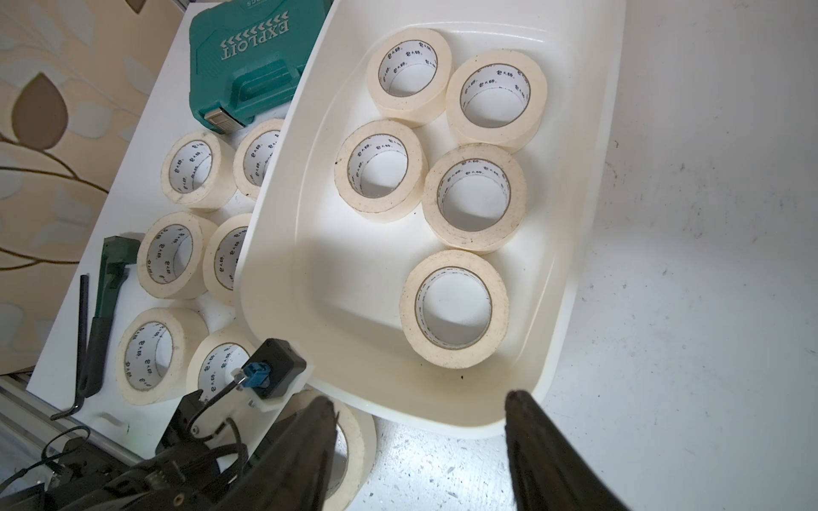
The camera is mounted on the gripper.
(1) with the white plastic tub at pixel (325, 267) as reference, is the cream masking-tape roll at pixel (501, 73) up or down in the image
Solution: Up.
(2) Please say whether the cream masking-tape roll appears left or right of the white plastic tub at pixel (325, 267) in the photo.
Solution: Right.
